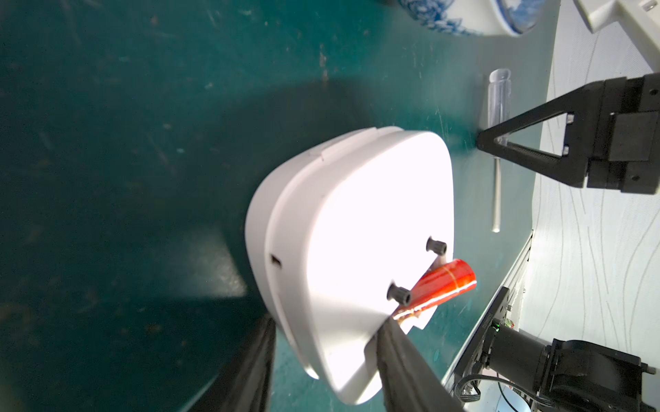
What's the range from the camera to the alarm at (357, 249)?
75 mm

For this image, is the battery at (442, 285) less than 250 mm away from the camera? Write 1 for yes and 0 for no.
1

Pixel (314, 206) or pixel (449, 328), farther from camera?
pixel (449, 328)

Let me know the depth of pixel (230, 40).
72 mm

